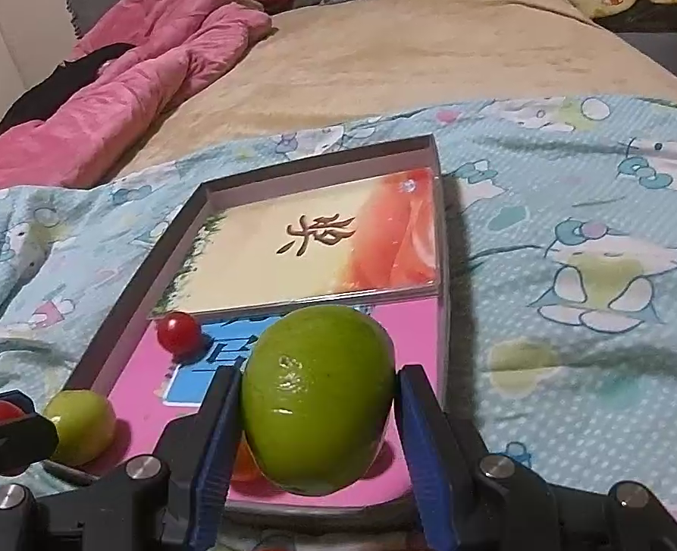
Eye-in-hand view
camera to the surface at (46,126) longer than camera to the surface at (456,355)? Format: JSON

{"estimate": true}

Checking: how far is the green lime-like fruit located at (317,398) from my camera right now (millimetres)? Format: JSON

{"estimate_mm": 102}

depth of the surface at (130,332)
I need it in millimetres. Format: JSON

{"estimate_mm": 315}

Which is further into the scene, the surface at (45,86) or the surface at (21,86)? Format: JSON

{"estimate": "surface at (21,86)"}

